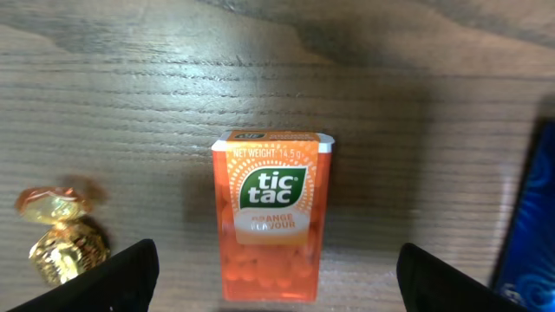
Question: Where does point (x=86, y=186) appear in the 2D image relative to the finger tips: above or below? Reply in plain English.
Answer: In the 2D image, point (x=86, y=186) is above the finger tips.

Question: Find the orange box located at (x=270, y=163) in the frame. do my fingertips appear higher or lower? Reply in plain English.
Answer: The fingertips are lower in the frame.

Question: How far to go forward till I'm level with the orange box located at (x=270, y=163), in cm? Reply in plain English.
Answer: The orange box: 0.7 cm.

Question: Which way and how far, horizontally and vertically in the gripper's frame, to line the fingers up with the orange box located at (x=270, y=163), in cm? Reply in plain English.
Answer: It's 0.1 cm left and 3.4 cm up.

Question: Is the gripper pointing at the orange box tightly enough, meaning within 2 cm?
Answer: Nope.

